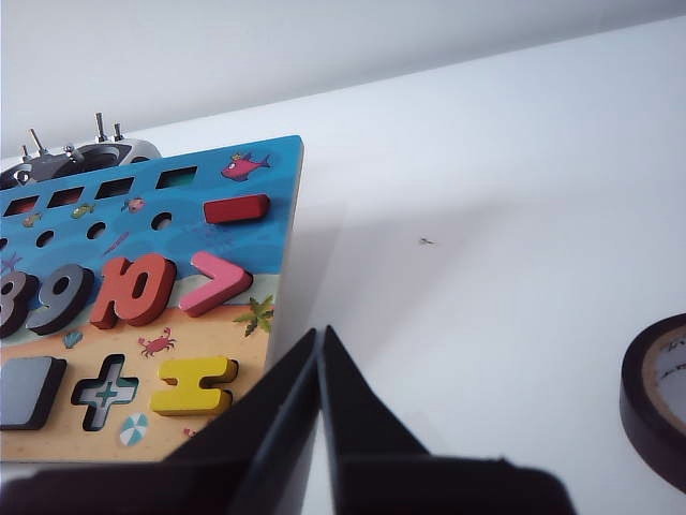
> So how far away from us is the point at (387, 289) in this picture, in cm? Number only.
25.4
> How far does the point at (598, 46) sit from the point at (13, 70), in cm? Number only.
67.3
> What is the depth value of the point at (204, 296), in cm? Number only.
22.7
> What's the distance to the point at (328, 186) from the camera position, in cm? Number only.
36.4
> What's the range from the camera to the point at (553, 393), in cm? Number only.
18.1
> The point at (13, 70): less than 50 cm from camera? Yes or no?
No.
